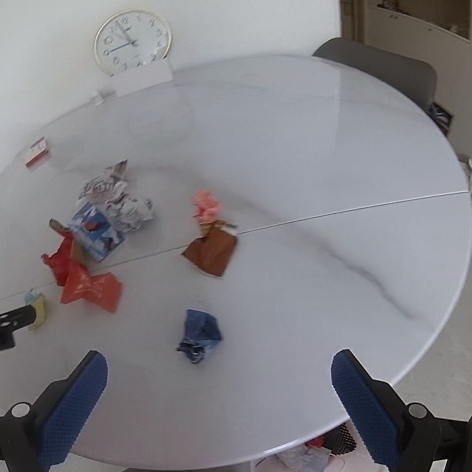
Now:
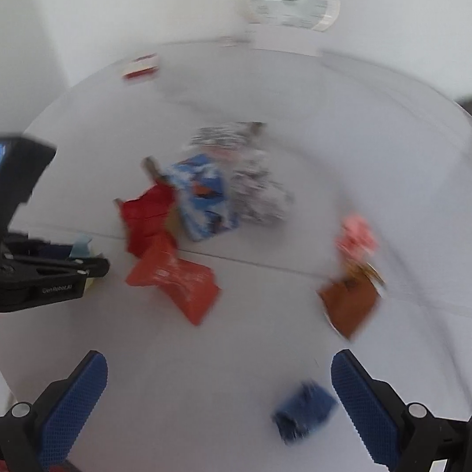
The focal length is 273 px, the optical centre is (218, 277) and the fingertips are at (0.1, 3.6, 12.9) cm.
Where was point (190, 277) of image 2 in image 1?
[97, 282]
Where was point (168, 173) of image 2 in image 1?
[69, 224]
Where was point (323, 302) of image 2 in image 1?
[190, 260]
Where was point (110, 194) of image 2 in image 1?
[40, 256]
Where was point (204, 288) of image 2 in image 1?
[108, 285]
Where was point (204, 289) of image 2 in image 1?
[109, 286]
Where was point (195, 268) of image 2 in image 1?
[101, 276]
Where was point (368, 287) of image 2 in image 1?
[220, 234]
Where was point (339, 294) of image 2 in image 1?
[200, 249]
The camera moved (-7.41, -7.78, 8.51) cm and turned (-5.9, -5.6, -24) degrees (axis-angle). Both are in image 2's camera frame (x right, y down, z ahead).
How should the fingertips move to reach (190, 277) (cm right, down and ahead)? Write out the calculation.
Match in image 1: (97, 282)
Lens distortion: too large to triangulate
Estimated depth ≈ 22.3 cm
Right of the camera = (x − centre x) × depth / focal length = (190 − 218) × 22.3 / 273 = -2.3 cm
Down from the camera = (y − centre y) × depth / focal length = (277 − 277) × 22.3 / 273 = 0.0 cm
From the fingertips = (right, down, depth) − fingertips = (-2.3, 0.0, 22.3) − (0.1, 3.6, 12.9) = (-2.4, -3.6, 9.4) cm
Between the fingers? no
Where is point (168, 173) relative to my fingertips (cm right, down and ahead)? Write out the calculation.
Match in image 1: (69, 224)
Lens distortion: too large to triangulate
Estimated depth ≈ 26.8 cm
Right of the camera ≈ -5.3 cm
Down from the camera ≈ -10.9 cm
From the fingertips = (right, down, depth) − fingertips = (-5.3, -10.9, 26.8) − (0.1, 3.6, 12.9) = (-5.4, -14.5, 13.9) cm
Between the fingers? no
